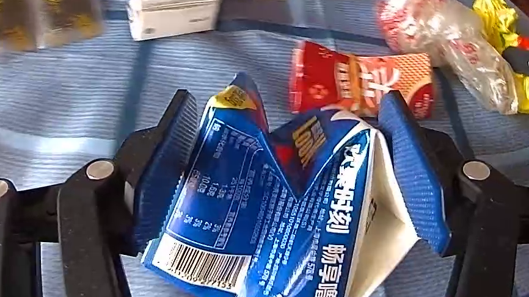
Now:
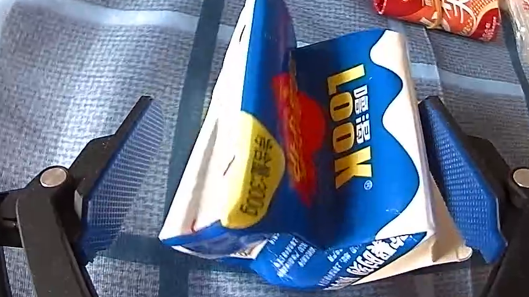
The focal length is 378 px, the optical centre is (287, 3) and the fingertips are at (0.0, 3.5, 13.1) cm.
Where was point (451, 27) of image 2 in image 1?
[375, 114]
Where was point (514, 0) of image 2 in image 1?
[457, 54]
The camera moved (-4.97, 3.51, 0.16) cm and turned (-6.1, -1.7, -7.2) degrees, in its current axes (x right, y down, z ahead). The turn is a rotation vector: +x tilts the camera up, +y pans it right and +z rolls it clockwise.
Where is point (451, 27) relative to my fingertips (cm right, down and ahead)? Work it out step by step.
Same point in image 1: (375, 114)
Lens distortion: too large to triangulate
Depth by eye ≈ 21.9 cm
Right of the camera ≈ 10.2 cm
Down from the camera ≈ 1.5 cm
Offset = (right, down, depth) - fingertips = (10.2, 1.5, 21.9) - (0.0, 3.5, 13.1) = (10.2, -2.0, 8.8) cm
Between the fingers? no
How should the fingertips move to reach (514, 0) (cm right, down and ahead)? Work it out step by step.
Same point in image 1: (457, 54)
Lens distortion: too large to triangulate
Depth by eye ≈ 23.0 cm
Right of the camera ≈ 15.9 cm
Down from the camera ≈ -0.2 cm
Offset = (right, down, depth) - fingertips = (15.9, -0.2, 23.0) - (0.0, 3.5, 13.1) = (15.9, -3.7, 9.9) cm
Between the fingers? no
